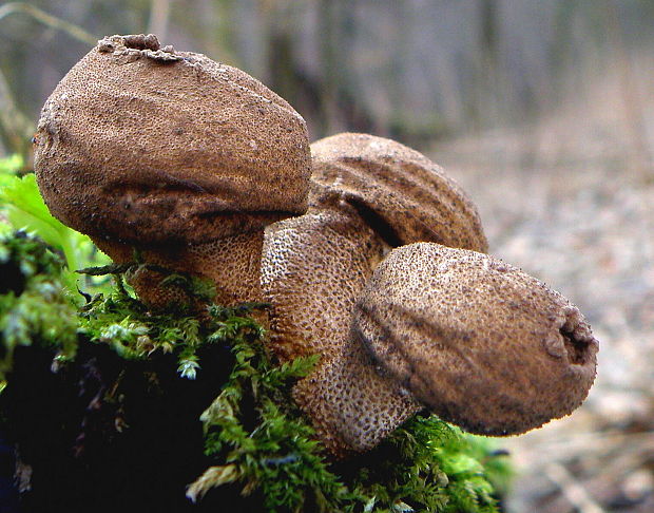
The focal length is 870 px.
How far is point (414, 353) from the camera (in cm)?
8.6
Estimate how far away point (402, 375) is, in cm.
8.7
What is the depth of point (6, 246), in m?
0.079
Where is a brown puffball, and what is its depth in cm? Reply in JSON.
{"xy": [168, 147], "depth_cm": 8.7}
